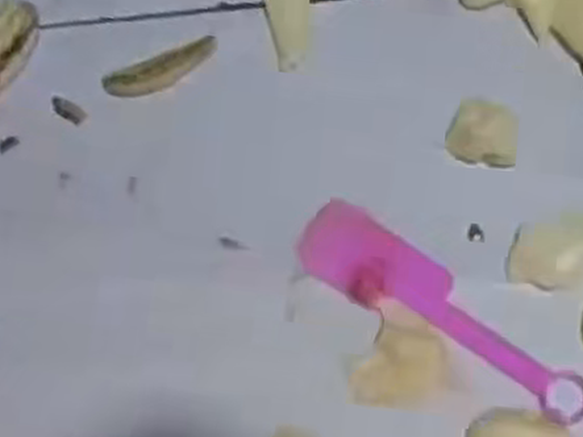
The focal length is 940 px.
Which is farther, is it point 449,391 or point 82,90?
point 82,90

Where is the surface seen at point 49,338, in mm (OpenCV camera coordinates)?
(-133, 67, 551)

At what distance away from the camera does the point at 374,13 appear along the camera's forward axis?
23.62 inches

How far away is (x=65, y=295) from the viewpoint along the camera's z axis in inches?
21.98

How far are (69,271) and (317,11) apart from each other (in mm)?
221

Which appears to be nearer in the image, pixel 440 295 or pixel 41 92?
pixel 440 295

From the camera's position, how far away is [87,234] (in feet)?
1.868

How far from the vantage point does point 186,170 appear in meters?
0.574

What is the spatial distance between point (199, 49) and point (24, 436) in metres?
0.248

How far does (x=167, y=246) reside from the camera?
0.560 metres

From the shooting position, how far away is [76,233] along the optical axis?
1.872 feet

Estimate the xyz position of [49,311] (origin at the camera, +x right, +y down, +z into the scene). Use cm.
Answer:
(-13.4, 5.2, 55.7)

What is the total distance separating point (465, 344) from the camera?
0.506m

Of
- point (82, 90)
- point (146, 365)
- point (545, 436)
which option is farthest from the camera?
point (82, 90)

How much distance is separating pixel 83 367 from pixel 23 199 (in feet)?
0.362

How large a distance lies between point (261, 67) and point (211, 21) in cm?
4.8

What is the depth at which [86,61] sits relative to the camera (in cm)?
60.4

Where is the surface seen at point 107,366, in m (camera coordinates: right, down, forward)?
(-0.100, 0.082, 0.542)

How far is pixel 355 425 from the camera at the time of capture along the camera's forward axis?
495mm

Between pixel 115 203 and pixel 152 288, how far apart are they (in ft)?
0.194

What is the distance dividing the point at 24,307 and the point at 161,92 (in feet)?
0.490

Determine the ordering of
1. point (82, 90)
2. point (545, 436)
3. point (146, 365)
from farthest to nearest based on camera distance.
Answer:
point (82, 90) → point (146, 365) → point (545, 436)
